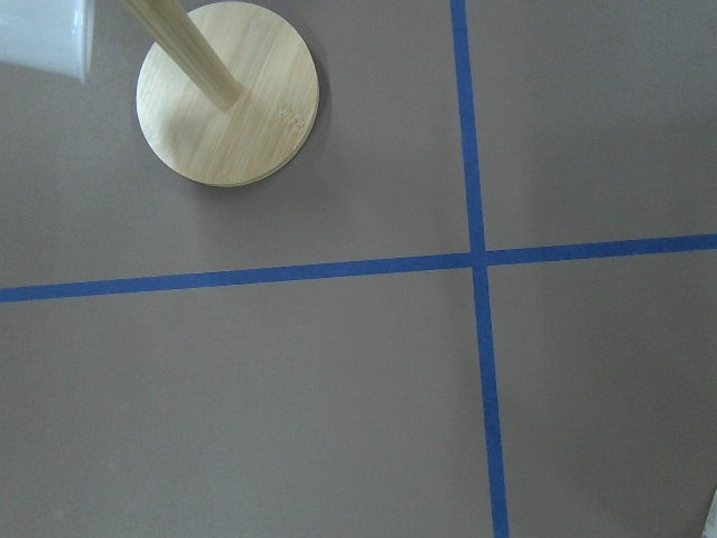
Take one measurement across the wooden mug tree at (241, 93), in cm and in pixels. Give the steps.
Physical span ≈ 12.7 cm
Endpoints: (137, 93), (318, 93)
Span in pixels = 318 - 137 = 181 px
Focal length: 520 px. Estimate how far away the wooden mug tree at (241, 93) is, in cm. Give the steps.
Depth = focal length · physical span / span in pixels = 520 · 12.7 / 181 = 36.5 cm
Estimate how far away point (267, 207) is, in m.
0.36
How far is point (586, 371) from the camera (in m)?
0.34
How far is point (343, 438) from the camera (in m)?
0.35
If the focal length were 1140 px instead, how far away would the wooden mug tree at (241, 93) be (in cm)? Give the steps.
Depth = focal length · physical span / span in pixels = 1140 · 12.7 / 181 = 80.0 cm
